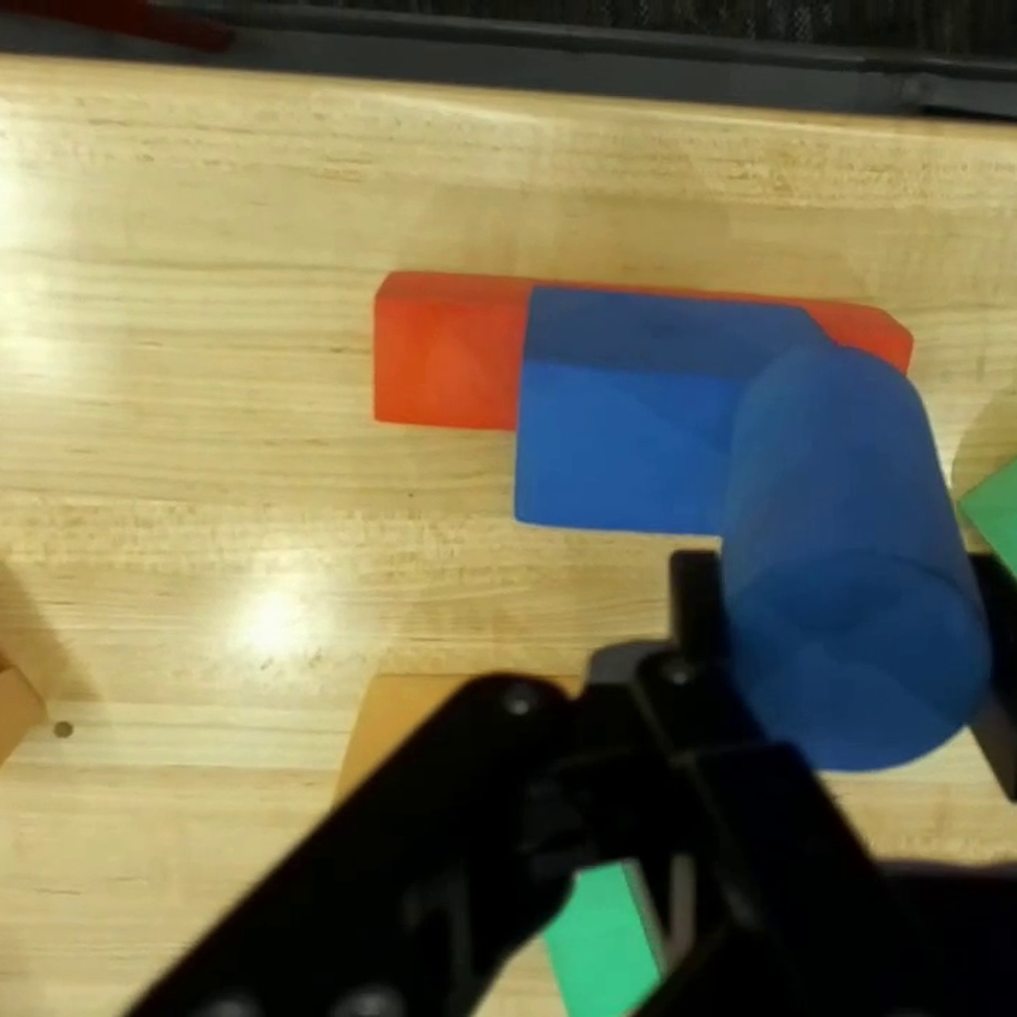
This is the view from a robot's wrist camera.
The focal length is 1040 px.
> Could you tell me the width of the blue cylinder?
Something like 0.036m.
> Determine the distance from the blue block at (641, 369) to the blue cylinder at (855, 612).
Best guess: 0.090m.
